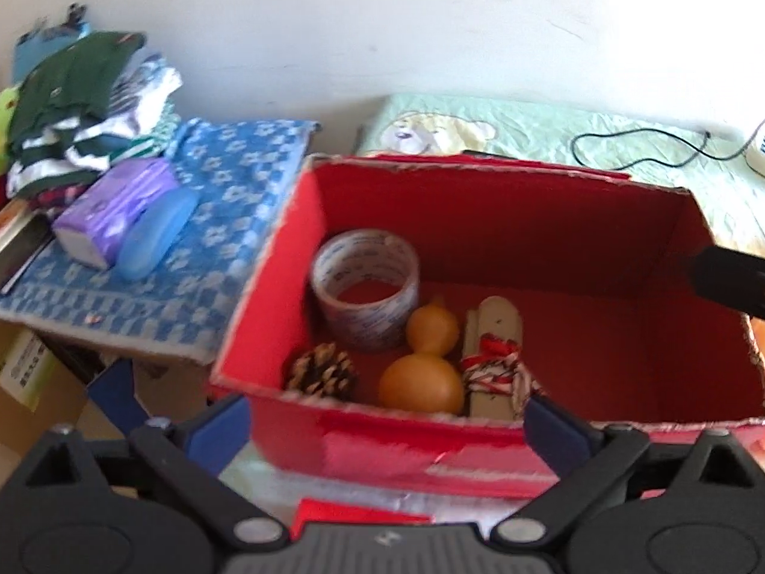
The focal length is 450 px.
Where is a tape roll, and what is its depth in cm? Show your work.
Position in the image: (353, 258)
Edges: (364, 229), (364, 350)
Apparent size = 350 - 229 = 121 px
Actual size ≈ 10.1 cm
Depth = focal length * actual size / apparent size = 450 * 10.1 / 121 = 37.6 cm
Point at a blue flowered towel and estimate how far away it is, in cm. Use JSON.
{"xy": [242, 168], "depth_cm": 57.5}
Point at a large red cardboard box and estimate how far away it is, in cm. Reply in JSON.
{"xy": [590, 255], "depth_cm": 35.3}
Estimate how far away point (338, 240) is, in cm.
36.8
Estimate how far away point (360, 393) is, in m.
0.34
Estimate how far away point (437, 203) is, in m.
0.34
